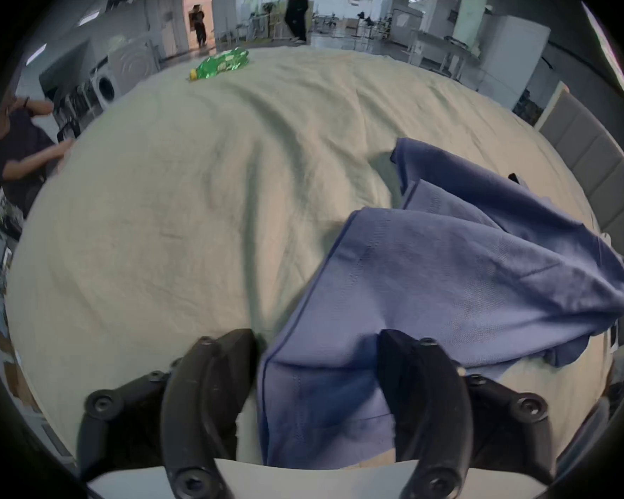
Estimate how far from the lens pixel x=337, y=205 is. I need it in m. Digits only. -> 0.133
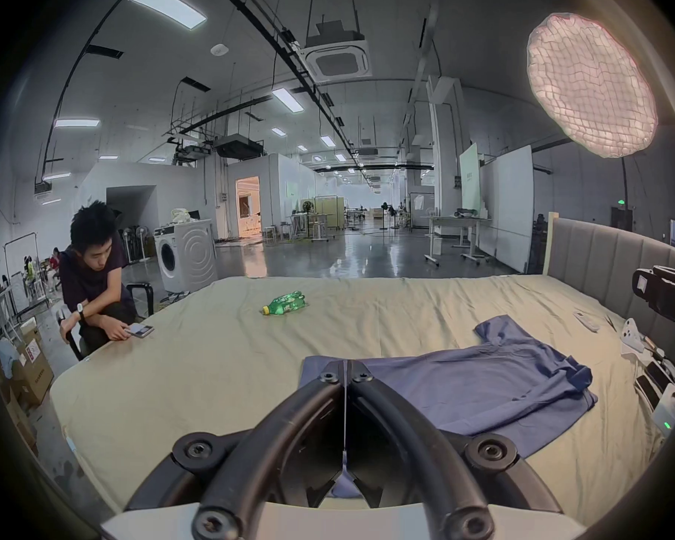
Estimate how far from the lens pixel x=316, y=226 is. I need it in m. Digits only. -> 5.709
